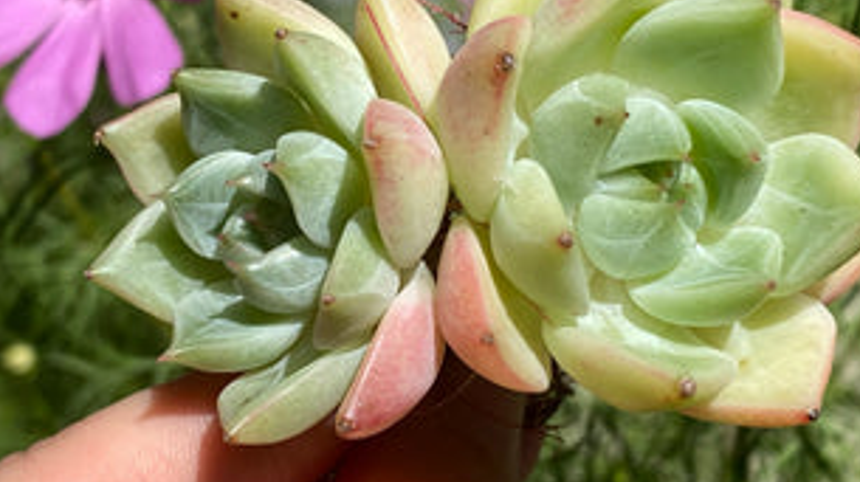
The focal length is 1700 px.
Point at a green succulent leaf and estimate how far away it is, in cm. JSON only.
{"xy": [483, 111], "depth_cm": 18.7}
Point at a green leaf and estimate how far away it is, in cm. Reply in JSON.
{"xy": [635, 356], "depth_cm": 18.9}
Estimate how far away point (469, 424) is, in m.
0.222
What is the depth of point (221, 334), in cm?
20.1
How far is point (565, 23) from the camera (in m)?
0.193
